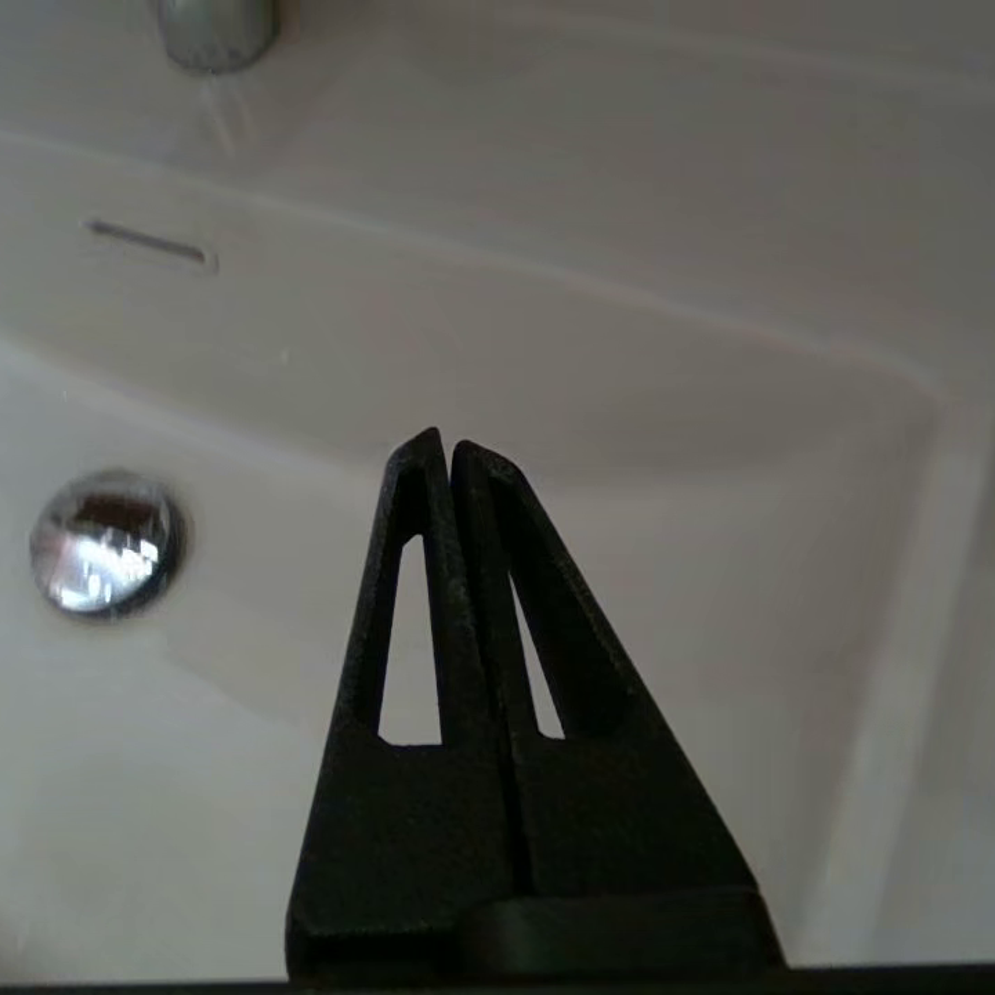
### Find the drain plug in the camera frame (x right, y down, z forward) and report its coordinates in inches.
(-5.0, 0.6, 15.5)

